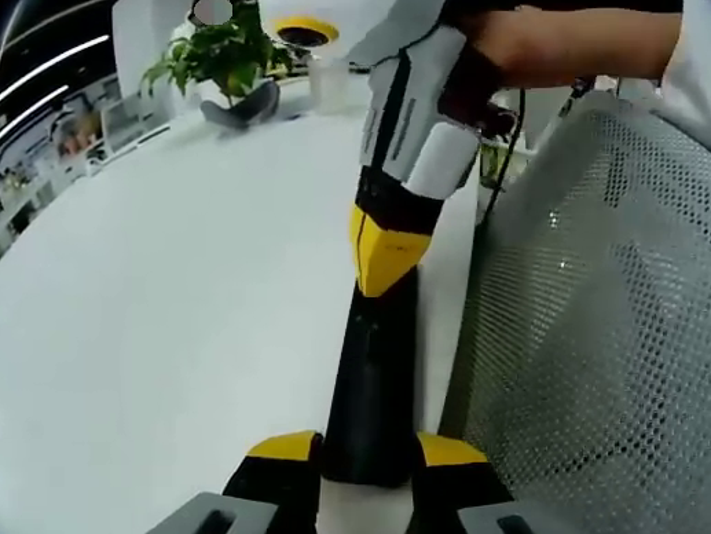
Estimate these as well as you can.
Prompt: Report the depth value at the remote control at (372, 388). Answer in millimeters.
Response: 123 mm.

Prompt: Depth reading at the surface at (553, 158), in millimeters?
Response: 151 mm.

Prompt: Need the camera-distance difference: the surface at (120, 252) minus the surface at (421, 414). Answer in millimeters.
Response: 121 mm.

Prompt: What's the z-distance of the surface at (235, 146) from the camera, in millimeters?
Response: 438 mm.

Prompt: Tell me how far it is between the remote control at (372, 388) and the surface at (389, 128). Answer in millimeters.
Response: 118 mm.

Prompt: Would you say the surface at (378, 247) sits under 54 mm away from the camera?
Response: No.

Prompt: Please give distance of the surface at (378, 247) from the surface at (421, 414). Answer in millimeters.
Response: 83 mm.

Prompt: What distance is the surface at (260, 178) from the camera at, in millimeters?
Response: 329 mm.

